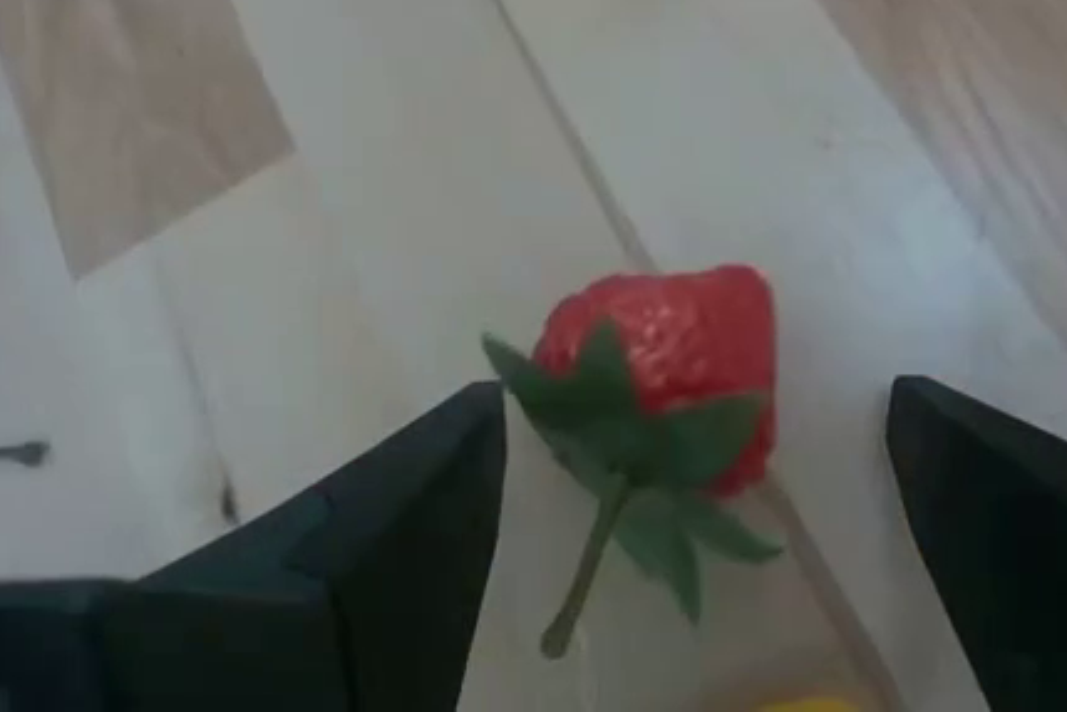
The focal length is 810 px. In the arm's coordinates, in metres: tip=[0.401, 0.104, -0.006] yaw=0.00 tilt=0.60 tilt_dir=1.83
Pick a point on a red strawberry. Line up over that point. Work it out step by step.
Red strawberry: pixel (658, 378)
Spot straight below the gripper: (702, 408)
Offset right in the image: about -0.004 m
Offset up in the image: about 0.003 m
Image right, in the arm's axes = (cos(yaw), sin(yaw)) = (cos(0.00), sin(0.00)) = (1.000, 0.000)
Image up, in the arm's axes = (-sin(yaw), cos(yaw)) = (0.000, 1.000)
Move = offset right * image right + offset up * image up = -0.004 * (1.000, 0.000) + 0.003 * (0.000, 1.000) = (-0.004, 0.003) m
Target = tip + move = (0.401, 0.104) + (-0.004, 0.003) = (0.397, 0.107) m
Length of the move = sqrt((-0.004)^2 + 0.003^2) = 0.005 m
Lined up before the move (within 0.02 m)? 0.005 < 0.02, so yes
